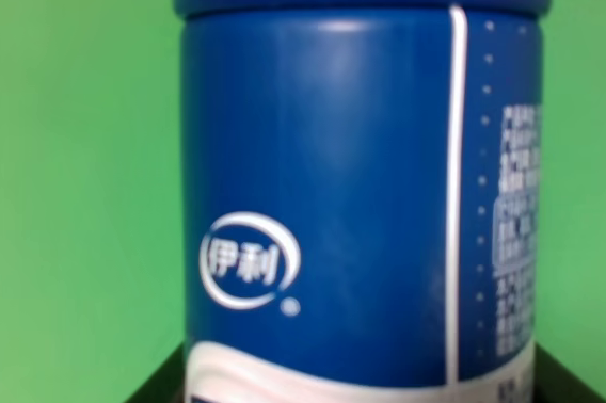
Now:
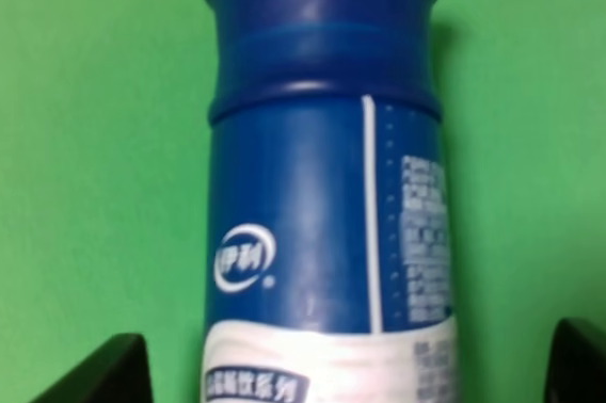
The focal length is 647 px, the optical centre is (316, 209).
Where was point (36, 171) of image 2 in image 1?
out of view
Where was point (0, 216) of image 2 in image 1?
out of view
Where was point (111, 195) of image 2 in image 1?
out of view
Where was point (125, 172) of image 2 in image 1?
out of view
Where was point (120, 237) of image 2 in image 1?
out of view
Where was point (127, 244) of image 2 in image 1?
out of view
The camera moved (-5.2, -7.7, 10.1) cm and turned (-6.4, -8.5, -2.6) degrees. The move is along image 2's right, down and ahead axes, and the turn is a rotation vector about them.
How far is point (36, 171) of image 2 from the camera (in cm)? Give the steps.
In image 1: out of view, so can't triangulate
Estimated depth ≈ 14.7 cm
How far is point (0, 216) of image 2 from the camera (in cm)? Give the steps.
In image 1: out of view, so can't triangulate
Estimated depth ≈ 14.5 cm
